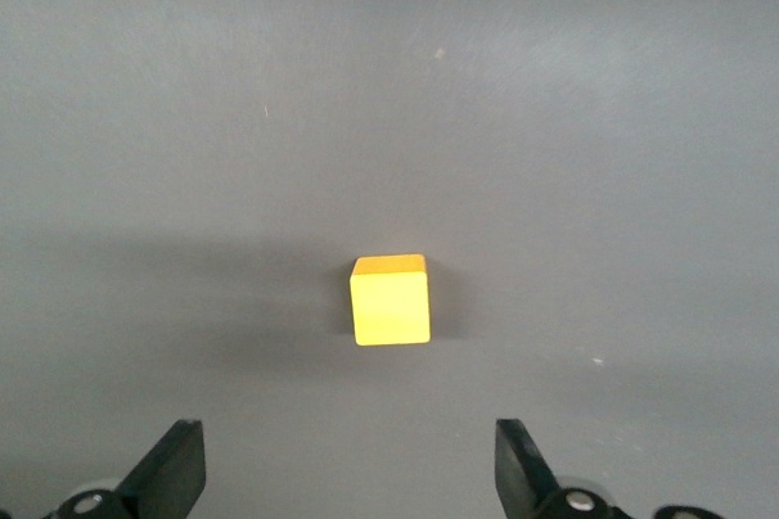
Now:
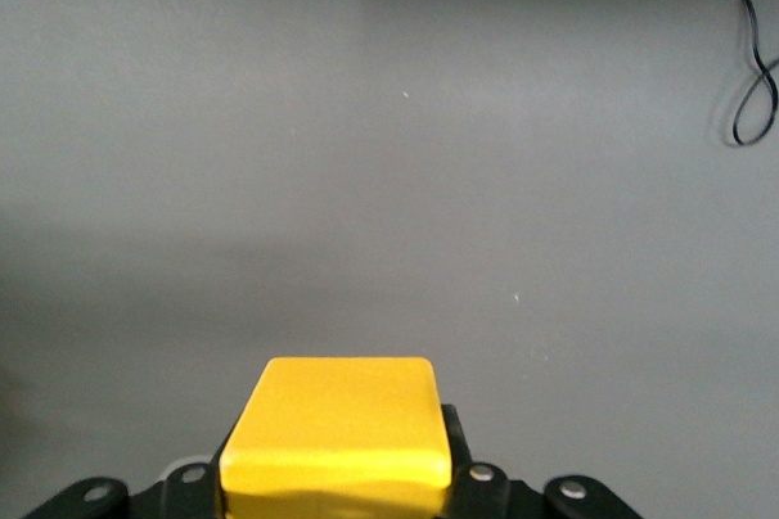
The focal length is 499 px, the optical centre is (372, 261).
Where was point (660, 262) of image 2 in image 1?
out of view
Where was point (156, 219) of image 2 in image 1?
[65, 242]
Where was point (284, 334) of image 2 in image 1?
[256, 410]
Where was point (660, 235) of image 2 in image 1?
out of view
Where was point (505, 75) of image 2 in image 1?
[595, 23]
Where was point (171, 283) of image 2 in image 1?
[90, 335]
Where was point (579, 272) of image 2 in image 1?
[694, 325]
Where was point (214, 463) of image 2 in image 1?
on the gripper
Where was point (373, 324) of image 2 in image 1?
[386, 397]
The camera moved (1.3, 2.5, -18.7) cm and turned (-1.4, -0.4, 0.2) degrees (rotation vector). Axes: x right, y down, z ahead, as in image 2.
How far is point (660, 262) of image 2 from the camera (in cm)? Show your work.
In image 1: out of view, so can't triangulate
Estimated depth: about 55.0 cm
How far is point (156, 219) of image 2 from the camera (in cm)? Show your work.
In image 1: (65, 242)
Lens distortion: small
Corrected for the turn = (65, 242) rotated by (1.4, 0.4, -0.2) degrees = (69, 231)
Parallax in x = 69 - 156 = -87 px
Pixels from centre = 69 - 372 = -303 px
Depth = (focal length * move right - pixels from centre * move ahead) / parallax = (499 * 1.3 - (-303) * (-18.7)) / (-87) = (648.7 - 5666.1) / (-87) = -5017.4 / (-87) = 57.7 cm
